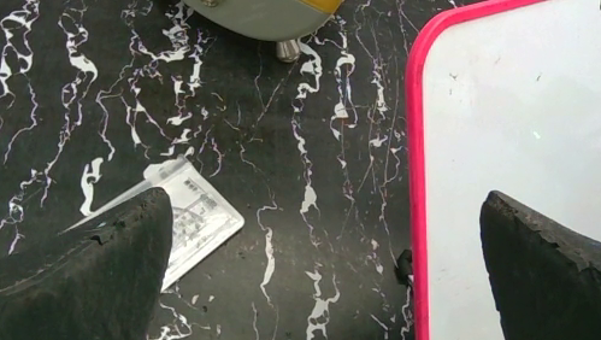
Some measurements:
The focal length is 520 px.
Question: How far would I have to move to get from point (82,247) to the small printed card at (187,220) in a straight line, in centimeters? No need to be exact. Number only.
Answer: 32

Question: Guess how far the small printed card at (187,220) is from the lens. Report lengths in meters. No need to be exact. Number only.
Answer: 0.42

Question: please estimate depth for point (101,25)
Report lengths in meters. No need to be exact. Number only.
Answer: 0.51

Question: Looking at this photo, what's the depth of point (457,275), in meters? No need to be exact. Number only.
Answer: 0.26

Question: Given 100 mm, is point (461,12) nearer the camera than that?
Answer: nope

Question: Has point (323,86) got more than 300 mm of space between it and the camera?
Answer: yep

